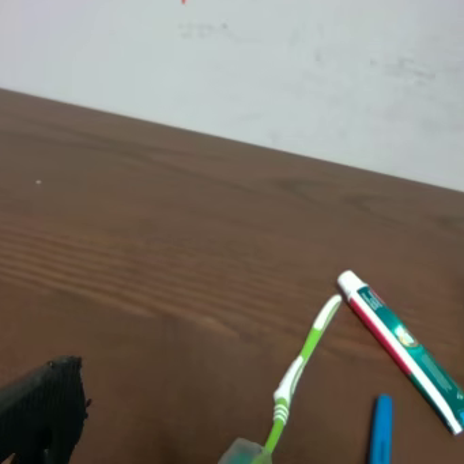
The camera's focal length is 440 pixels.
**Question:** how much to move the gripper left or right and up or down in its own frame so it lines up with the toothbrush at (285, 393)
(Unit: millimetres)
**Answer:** It's 1 mm left and 148 mm down in the gripper's frame.

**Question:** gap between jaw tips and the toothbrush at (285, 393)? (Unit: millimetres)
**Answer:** The toothbrush at (285, 393) is 197 mm away.

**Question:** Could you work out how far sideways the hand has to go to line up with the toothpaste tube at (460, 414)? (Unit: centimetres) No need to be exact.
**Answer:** 11 cm right, approximately.

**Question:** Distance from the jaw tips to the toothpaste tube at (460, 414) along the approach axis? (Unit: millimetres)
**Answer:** Approx. 133 mm.

